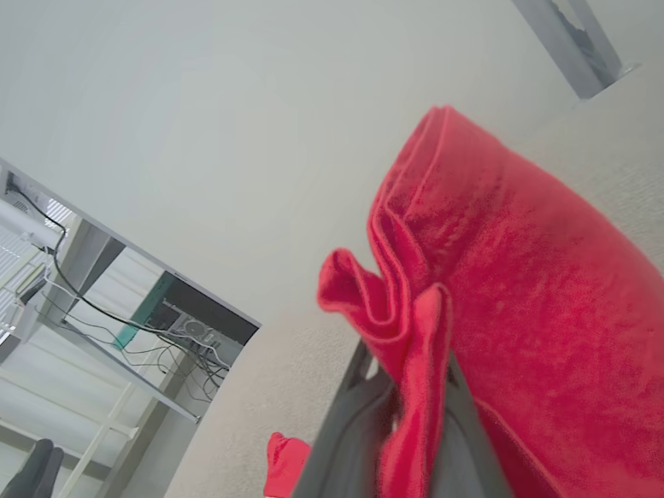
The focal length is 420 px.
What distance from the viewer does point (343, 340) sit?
0.391m

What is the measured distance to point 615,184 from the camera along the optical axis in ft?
0.806

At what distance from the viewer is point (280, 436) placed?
14.08 inches

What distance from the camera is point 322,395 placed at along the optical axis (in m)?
0.351

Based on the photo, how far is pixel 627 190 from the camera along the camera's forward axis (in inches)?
9.14

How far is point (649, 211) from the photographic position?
209mm

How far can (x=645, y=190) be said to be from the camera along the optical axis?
22.2cm

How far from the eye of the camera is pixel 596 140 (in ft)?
0.985
